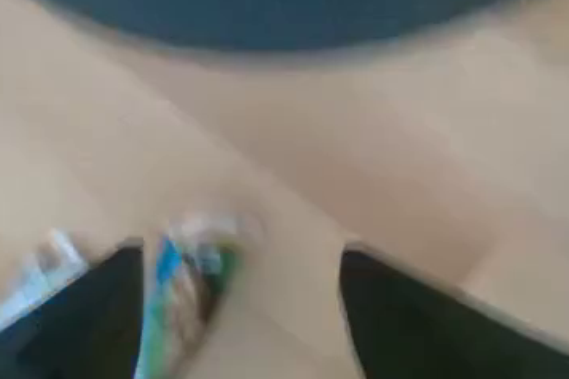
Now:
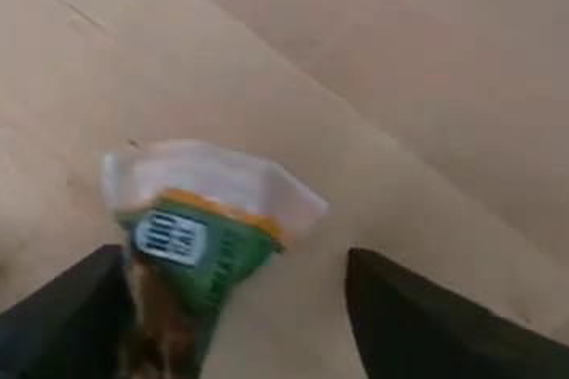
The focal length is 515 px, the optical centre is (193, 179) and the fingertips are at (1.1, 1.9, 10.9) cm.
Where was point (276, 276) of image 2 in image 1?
[267, 271]
